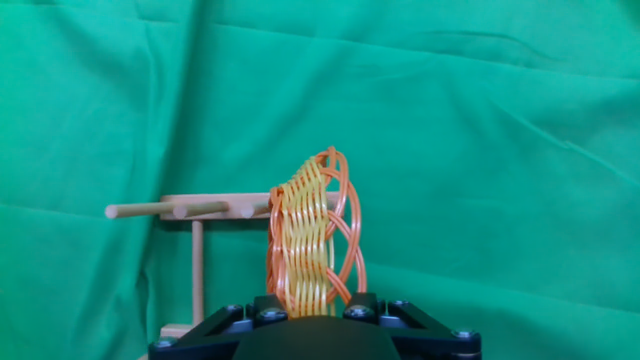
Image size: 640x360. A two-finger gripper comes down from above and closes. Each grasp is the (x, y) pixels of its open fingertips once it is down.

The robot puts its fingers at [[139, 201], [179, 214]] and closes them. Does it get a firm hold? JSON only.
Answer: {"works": false, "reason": "finger_hits_object"}

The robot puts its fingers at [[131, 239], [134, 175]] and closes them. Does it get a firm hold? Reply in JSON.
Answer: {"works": true}

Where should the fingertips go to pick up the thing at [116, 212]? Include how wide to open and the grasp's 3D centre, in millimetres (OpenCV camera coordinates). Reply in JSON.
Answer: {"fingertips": [[144, 187], [145, 226]], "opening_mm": 31, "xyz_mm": [-141, 25, 361]}

